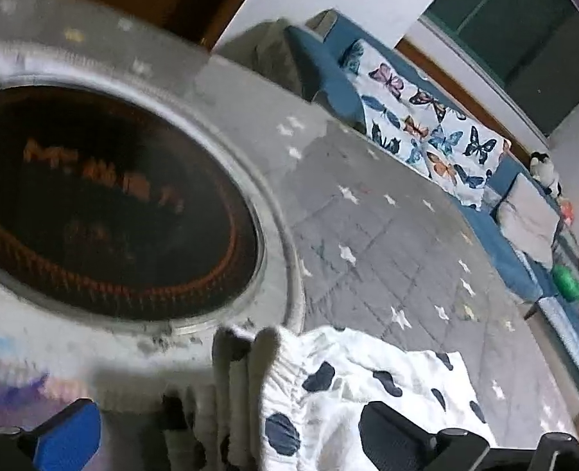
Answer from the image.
Of point x=244, y=198 and point x=148, y=290, the one nearer the lens is point x=148, y=290.
Of point x=418, y=87 and point x=123, y=256, the one nearer the lens is point x=123, y=256.
Of point x=1, y=274 and point x=74, y=252, the one nearer the lens is point x=1, y=274.
In camera coordinates, point x=107, y=306 has a depth of 9 inches.
The segment joining point x=107, y=306 and point x=1, y=274 has a length of 2 inches.
